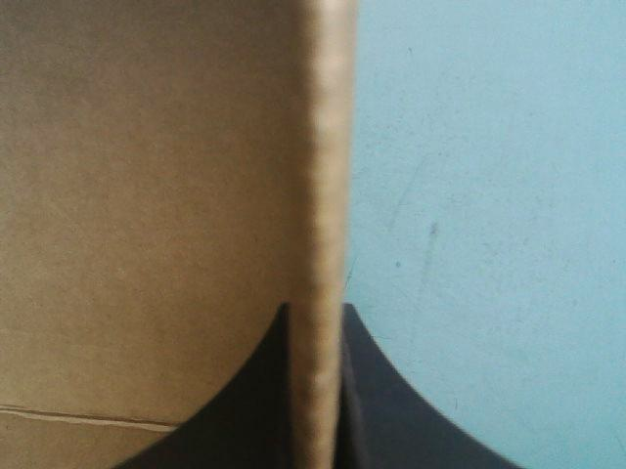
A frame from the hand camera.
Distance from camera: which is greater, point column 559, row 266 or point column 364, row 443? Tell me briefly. It would be point column 559, row 266.
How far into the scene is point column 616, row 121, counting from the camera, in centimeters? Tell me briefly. Looks like 38.0 cm.
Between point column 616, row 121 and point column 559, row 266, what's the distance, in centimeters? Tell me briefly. Roughly 12.5 cm.
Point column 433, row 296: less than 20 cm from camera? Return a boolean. False
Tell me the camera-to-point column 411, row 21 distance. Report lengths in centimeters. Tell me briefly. Around 39.6 cm.
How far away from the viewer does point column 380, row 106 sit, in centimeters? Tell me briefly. Somewhere near 38.2 cm.
